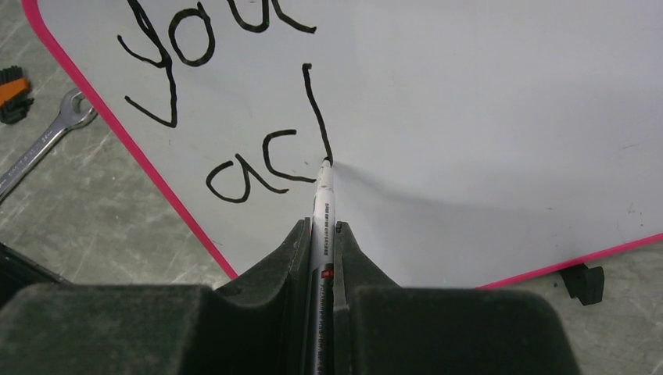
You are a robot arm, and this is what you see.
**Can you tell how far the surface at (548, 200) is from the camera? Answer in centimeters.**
21.0 cm

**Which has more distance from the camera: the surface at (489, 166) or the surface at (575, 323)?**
the surface at (575, 323)

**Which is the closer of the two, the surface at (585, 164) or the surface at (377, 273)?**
the surface at (377, 273)

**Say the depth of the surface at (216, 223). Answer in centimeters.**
21.1 cm

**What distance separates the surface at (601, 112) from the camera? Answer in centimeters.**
18.0 cm

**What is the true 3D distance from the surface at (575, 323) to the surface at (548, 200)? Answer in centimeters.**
11.6 cm

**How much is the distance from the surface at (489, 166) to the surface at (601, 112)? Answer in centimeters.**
6.3 cm

